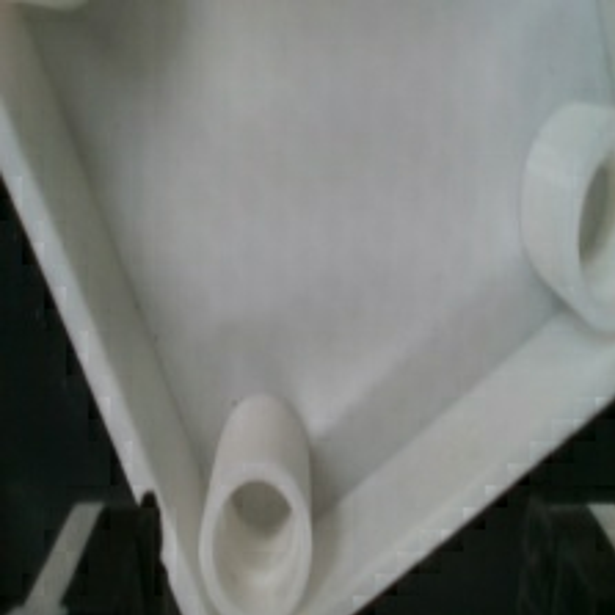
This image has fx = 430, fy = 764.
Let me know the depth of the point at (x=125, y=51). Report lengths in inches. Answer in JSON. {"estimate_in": 5.0}
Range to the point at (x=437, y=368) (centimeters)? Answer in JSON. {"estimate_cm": 14.7}
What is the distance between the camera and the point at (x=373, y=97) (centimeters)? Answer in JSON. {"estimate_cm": 13.2}
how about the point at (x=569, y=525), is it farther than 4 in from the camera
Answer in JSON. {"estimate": false}
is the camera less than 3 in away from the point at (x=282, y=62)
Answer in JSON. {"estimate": false}
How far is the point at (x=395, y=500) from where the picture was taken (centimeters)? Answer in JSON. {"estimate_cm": 14.0}
